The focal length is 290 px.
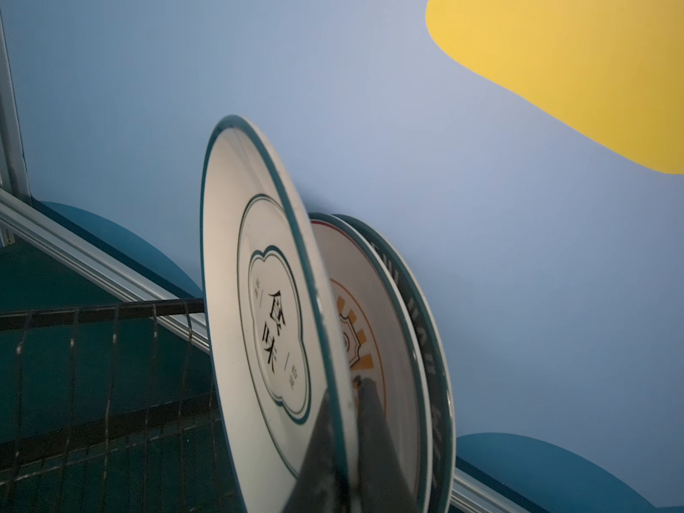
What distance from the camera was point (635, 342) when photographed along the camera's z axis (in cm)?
30.5

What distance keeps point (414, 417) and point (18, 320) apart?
25.4 cm

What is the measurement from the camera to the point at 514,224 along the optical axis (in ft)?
0.926

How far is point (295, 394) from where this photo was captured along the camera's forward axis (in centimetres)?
15.5

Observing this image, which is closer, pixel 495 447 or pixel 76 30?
pixel 76 30

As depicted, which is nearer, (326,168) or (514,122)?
(514,122)

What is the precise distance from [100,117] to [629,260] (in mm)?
614

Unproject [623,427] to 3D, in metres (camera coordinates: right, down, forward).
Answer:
(0.332, 0.188, 0.359)

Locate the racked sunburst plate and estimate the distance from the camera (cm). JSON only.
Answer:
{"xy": [374, 320], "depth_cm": 15.5}

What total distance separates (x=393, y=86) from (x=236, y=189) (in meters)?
0.182

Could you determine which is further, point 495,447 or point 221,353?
point 495,447

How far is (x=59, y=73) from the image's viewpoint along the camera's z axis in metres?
0.347

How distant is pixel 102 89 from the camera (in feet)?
1.122

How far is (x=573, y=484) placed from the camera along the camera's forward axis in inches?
16.64

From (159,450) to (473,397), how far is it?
402 mm

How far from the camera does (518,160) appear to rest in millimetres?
255

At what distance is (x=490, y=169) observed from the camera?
0.264 metres

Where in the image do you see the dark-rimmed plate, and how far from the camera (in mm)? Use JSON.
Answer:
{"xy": [425, 320], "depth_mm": 132}

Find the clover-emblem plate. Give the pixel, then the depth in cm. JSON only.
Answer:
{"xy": [263, 289], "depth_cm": 16.6}

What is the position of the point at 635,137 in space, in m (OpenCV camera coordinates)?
(0.234, -0.089, 0.226)
